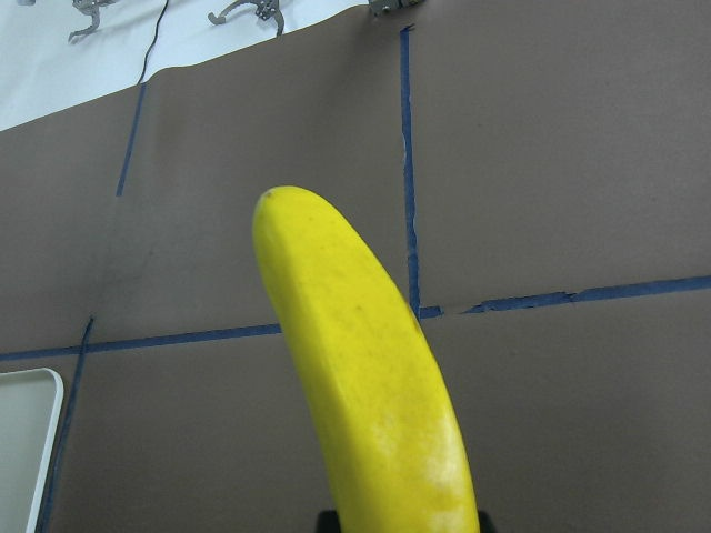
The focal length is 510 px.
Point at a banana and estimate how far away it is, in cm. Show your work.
Position in the image: (369, 372)
Edges: (302, 383), (426, 344)
Apparent span = sqrt((426 - 302)^2 + (383 - 344)^2) = 130 px
Real span ≈ 3.6 cm
Depth = focal length * real span / apparent span = 510 * 3.6 / 130 = 14.1 cm
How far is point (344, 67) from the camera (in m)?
0.607
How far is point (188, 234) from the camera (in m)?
0.601
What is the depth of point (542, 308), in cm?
41.5
